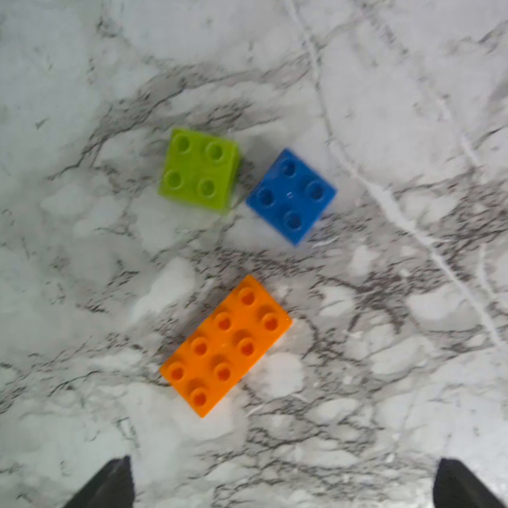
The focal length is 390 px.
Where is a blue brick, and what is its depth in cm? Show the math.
Location: (289, 199)
Edge pixels: (265, 174), (317, 219)
Size in the image = sqrt((317 - 265)**2 + (219 - 174)**2) = 69 px
Physical size ~ 3.1 cm
Distance = focal length * physical size / size in the image = 390 * 3.1 / 69 = 17.5 cm
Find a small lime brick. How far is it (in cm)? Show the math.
Location: (200, 170)
Edge pixels: (165, 160), (235, 178)
Size in the image = sqrt((235 - 165)**2 + (178 - 160)**2) = 72 px
Physical size ~ 3.4 cm
Distance = focal length * physical size / size in the image = 390 * 3.4 / 72 = 18.4 cm
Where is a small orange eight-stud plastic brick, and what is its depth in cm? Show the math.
Location: (247, 323)
Edge pixels: (179, 394), (271, 298)
Size in the image = sqrt((271 - 179)**2 + (394 - 298)**2) = 133 px
Physical size ~ 6.2 cm
Distance = focal length * physical size / size in the image = 390 * 6.2 / 133 = 18.2 cm
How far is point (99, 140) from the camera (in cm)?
20.3
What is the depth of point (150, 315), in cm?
20.1
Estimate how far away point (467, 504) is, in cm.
7.3
